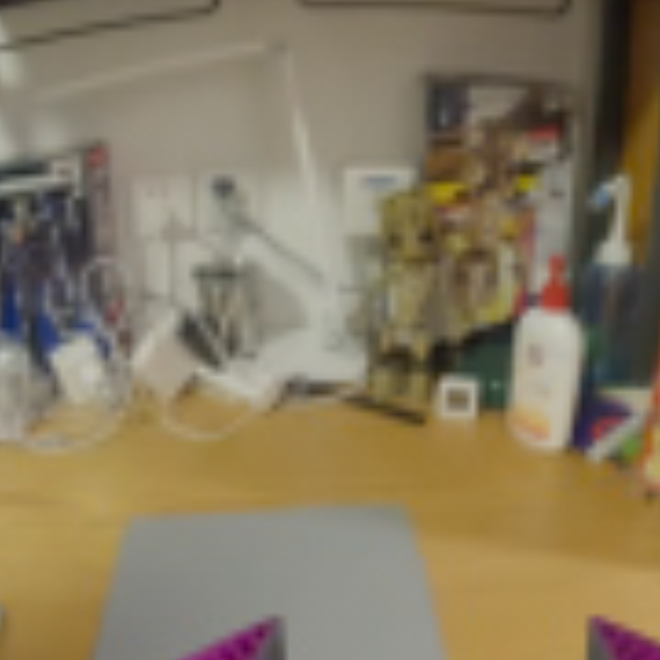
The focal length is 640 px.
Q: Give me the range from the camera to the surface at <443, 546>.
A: ~521 millimetres
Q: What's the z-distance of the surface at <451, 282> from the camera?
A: ~788 millimetres
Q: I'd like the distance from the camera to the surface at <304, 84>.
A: ~773 millimetres
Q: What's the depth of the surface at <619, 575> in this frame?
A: ~465 millimetres
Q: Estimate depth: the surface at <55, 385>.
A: ~811 millimetres
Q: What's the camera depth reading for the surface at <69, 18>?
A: ~717 millimetres
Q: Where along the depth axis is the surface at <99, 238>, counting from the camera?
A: ~786 millimetres
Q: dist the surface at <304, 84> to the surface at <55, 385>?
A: ~506 millimetres
